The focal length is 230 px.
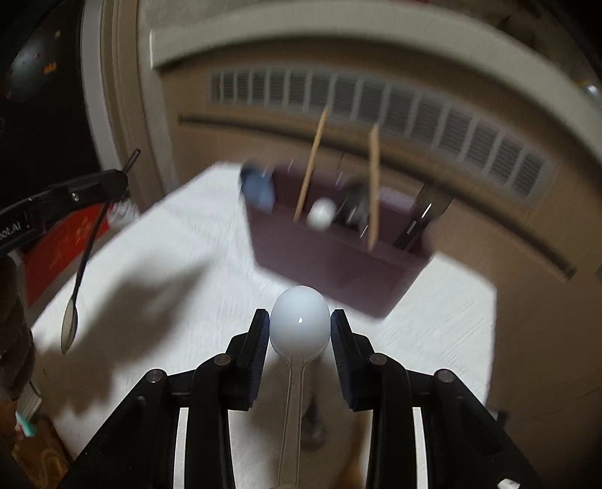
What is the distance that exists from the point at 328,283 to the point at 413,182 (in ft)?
0.617

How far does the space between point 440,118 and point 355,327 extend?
0.872ft

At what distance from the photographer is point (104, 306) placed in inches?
8.73

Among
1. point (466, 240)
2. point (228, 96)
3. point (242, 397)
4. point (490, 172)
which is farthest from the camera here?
point (228, 96)

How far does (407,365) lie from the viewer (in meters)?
0.205

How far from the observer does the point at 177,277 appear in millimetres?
266

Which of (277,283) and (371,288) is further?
(277,283)

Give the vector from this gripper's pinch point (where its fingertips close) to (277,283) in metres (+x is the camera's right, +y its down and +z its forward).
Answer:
(-0.029, -0.003, 0.142)

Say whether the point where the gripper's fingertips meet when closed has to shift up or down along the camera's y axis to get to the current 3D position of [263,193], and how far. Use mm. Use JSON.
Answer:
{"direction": "up", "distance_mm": 99}

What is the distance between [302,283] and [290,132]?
0.245 metres

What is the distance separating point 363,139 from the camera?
11.13 inches

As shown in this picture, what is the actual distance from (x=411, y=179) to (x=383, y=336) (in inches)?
8.23

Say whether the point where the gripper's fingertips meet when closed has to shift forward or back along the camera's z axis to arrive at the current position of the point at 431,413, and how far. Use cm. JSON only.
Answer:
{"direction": "back", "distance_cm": 7.4}

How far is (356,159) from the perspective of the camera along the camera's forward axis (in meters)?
0.312

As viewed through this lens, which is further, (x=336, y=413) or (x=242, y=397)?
(x=336, y=413)

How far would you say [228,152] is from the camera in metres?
0.439

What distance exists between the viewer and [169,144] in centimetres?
52.7

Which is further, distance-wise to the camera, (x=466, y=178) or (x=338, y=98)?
(x=338, y=98)

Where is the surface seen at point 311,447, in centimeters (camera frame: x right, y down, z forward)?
(0.9, 16.7, 15.0)

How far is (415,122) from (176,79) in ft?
1.713

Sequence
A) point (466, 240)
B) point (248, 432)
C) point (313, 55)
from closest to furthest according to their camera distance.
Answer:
1. point (248, 432)
2. point (313, 55)
3. point (466, 240)

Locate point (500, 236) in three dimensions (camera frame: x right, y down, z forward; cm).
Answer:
(28.1, -2.5, 23.7)

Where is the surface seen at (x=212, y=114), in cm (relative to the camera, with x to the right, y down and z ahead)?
(-18.5, -29.1, 39.5)

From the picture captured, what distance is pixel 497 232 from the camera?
23.8 centimetres

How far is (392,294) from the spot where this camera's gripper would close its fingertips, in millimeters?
113

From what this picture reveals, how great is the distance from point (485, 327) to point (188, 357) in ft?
1.194

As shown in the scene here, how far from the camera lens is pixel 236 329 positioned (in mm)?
228
